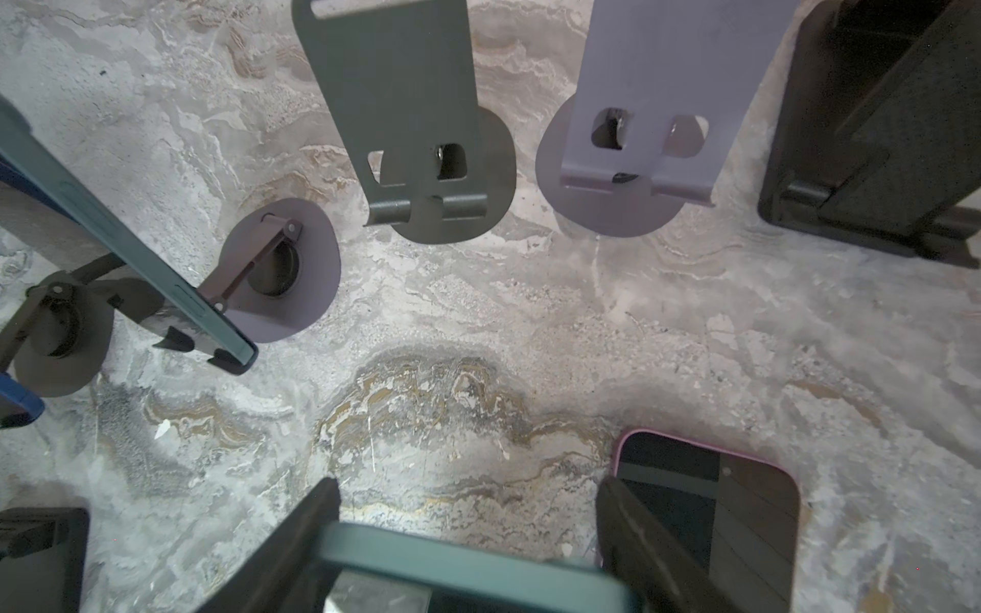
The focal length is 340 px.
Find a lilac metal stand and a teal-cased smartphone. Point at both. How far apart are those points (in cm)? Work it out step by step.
Lilac metal stand: at (653, 79), depth: about 12.2 cm
Teal-cased smartphone: at (466, 565), depth: about 6.5 cm
Offset in the image plane: about 13.8 cm
Depth offset = 12.2 - 6.5 = 5.7 cm
Distance = sqrt(offset in the image plane^2 + depth offset^2) = sqrt(13.8^2 + 5.7^2) = 14.9 cm
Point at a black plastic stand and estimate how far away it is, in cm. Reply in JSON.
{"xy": [875, 133], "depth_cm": 12.6}
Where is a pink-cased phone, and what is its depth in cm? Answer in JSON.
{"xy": [744, 504], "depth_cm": 14.6}
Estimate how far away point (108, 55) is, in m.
0.280
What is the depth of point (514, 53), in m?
0.212
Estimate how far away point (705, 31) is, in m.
0.111
